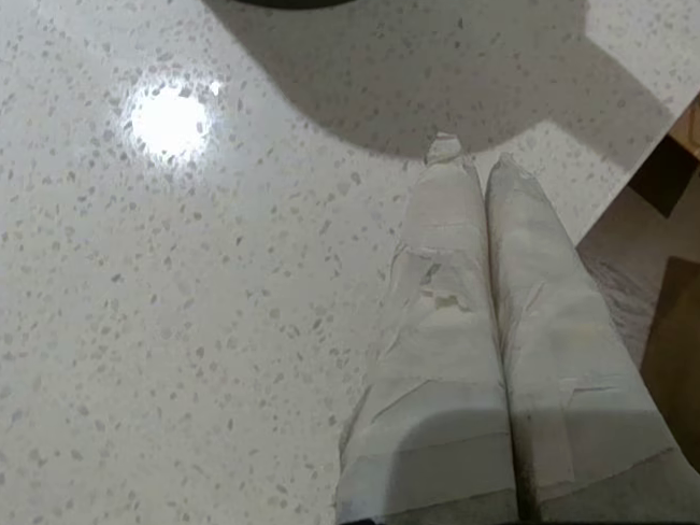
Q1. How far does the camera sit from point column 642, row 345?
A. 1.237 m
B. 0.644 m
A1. A

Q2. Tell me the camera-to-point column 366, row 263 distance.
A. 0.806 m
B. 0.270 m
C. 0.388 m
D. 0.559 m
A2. B

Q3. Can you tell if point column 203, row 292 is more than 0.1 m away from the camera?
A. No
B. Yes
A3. B

